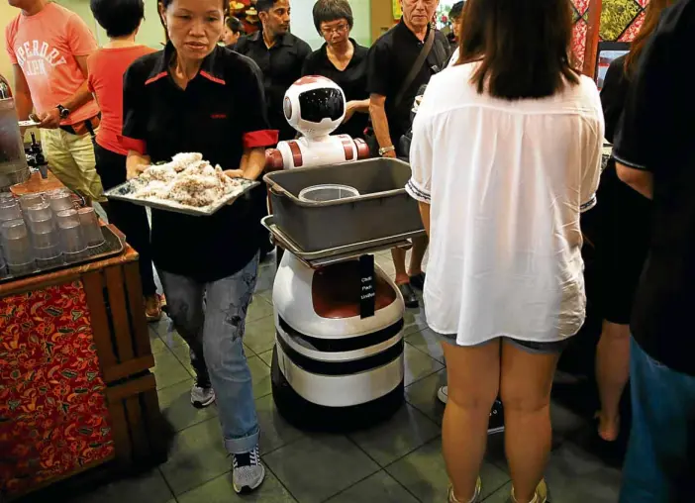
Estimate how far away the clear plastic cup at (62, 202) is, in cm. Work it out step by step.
Endpoints: (49, 204), (72, 197)
Physical size ≈ 7.6 cm
Size in the image = √((72 − 49)² + (204 − 197)²) = 24 px
Focal length ≈ 580 px
Depth = focal length × physical size / size in the image = 580 × 7.6 / 24 = 183.7 cm
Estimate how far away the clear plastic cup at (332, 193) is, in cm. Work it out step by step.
Endpoints: (298, 195), (358, 191)
Physical size ≈ 21.6 cm
Size in the image = √((358 − 298)² + (195 − 191)²) = 60 px
Depth = focal length × physical size / size in the image = 580 × 21.6 / 60 = 208.8 cm
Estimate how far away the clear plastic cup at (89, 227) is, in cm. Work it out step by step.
Endpoints: (85, 207), (96, 246)
Physical size ≈ 12.9 cm
Size in the image = √((96 − 85)² + (246 − 207)²) = 41 px
Depth = focal length × physical size / size in the image = 580 × 12.9 / 41 = 182.5 cm
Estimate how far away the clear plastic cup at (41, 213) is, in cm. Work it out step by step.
Endpoints: (25, 214), (52, 214)
Physical size ≈ 8.2 cm
Size in the image = 52 − 25 = 27 px
Depth = focal length × physical size / size in the image = 580 × 8.2 / 27 = 176.1 cm
